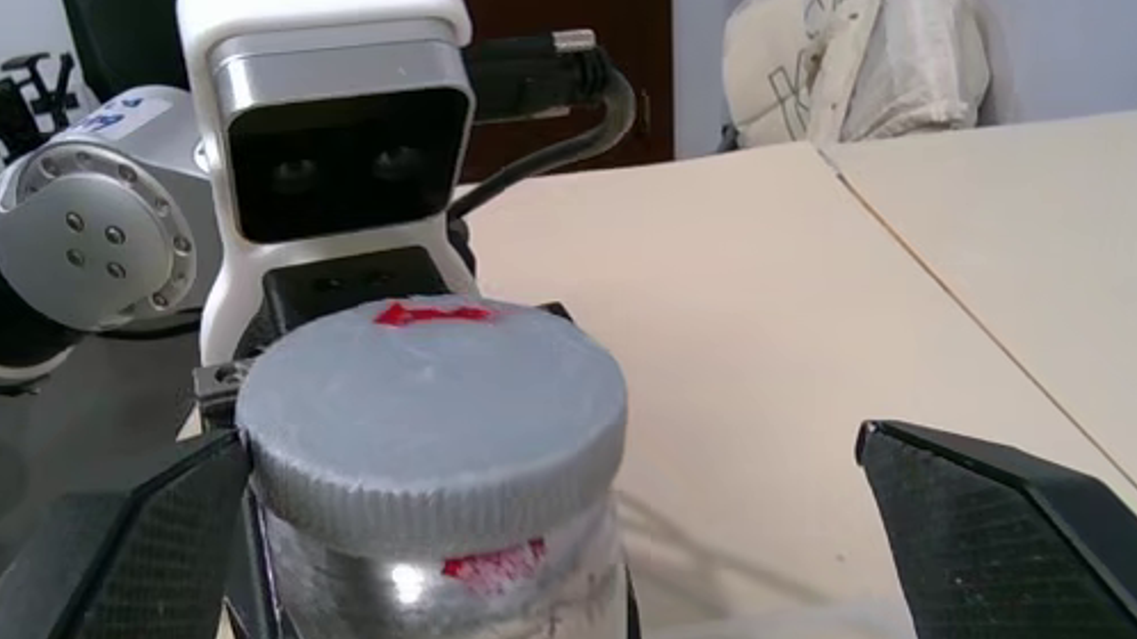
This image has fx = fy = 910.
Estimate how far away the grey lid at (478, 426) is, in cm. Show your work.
Actual span ≈ 4.3 cm
Edge pixels: (238, 426), (624, 426)
Span in the image = 624 − 238 = 386 px
Distance = focal length × actual span ÷ span in the image = 910 × 4.3 ÷ 386 = 10.1 cm
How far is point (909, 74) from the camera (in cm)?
102.8
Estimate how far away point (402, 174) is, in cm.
16.0
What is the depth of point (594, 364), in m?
0.109
